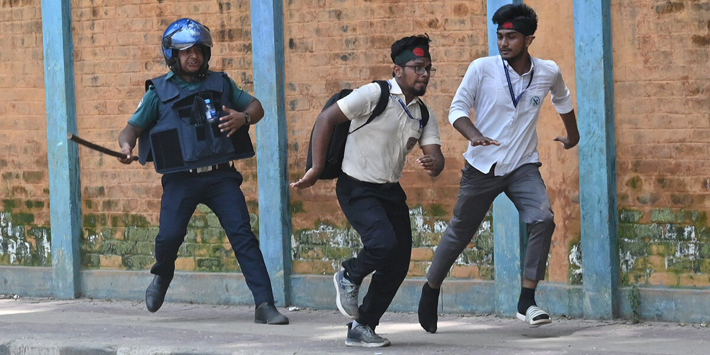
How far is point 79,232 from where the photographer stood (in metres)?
17.1

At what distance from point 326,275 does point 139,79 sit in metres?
2.35

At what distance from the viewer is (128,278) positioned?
1656 cm

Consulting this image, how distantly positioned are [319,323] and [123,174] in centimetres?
328

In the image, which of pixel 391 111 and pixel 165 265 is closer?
pixel 391 111

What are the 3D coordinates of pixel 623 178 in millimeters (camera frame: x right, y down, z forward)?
(1697, 9, 13544)

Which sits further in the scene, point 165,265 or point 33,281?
point 33,281

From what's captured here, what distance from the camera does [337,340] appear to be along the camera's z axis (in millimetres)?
12651

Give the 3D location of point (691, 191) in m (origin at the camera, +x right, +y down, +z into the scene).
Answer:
(2.08, 0.09, 13.24)

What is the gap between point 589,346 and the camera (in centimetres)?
1181

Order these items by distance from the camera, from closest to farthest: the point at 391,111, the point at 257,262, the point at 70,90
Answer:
the point at 391,111 → the point at 257,262 → the point at 70,90

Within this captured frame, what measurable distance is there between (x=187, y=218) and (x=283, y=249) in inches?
63.1

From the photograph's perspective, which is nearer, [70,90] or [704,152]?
[704,152]

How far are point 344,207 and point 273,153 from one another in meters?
3.50

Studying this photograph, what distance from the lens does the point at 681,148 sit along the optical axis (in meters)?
13.2

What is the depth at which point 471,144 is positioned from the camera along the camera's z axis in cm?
1169

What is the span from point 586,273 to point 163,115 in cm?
287

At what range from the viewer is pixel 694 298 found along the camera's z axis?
1303 cm

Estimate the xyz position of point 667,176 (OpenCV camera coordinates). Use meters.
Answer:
(1.94, -0.01, 13.33)

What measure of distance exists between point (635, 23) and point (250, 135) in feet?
11.6

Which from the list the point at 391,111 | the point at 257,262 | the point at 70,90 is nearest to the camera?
the point at 391,111

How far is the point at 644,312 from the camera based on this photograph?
13.4 meters

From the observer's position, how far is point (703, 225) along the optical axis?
43.4 ft
